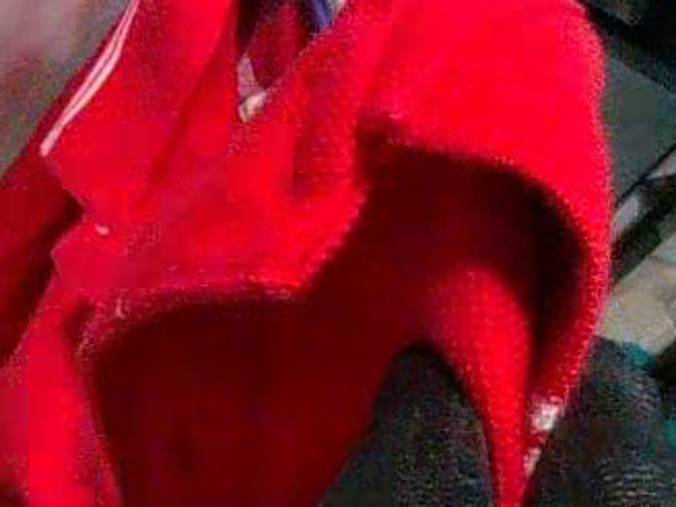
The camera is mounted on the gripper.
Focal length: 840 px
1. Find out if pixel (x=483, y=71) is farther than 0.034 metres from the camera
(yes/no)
yes
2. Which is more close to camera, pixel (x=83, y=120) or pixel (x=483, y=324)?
pixel (x=483, y=324)
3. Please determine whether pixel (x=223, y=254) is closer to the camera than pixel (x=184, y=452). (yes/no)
yes
